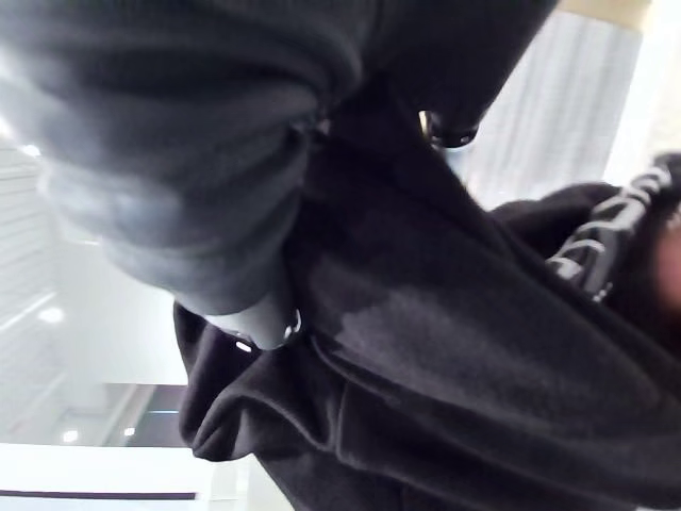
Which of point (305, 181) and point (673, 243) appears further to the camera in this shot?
point (673, 243)

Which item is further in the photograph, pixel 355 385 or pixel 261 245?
pixel 355 385

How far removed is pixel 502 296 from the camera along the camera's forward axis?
72 mm

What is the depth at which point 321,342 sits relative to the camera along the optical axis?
3.59 inches

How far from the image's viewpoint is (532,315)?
71 mm

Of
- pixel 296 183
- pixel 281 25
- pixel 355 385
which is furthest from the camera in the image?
pixel 355 385

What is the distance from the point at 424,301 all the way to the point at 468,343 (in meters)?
0.01

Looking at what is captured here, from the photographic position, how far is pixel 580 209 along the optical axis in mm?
136

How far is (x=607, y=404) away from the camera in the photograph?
0.226 feet

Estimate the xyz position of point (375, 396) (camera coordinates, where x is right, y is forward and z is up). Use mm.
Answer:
(14, 95, -35)

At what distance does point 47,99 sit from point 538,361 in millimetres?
93

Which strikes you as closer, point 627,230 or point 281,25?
point 281,25

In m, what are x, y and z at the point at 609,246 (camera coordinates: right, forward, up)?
(0.094, 0.111, 0.008)

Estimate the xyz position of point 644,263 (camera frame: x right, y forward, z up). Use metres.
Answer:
(0.110, 0.115, 0.003)

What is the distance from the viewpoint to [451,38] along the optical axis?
66mm

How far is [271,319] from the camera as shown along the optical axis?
82mm

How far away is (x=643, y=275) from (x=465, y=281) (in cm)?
8.9

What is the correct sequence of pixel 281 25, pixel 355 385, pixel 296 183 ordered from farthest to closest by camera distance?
pixel 355 385 > pixel 296 183 > pixel 281 25

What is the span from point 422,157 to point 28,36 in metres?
0.07

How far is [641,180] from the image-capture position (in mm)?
138

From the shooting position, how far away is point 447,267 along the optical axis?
72mm

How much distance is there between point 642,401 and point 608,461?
0.058 feet

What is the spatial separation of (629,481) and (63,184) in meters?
0.13
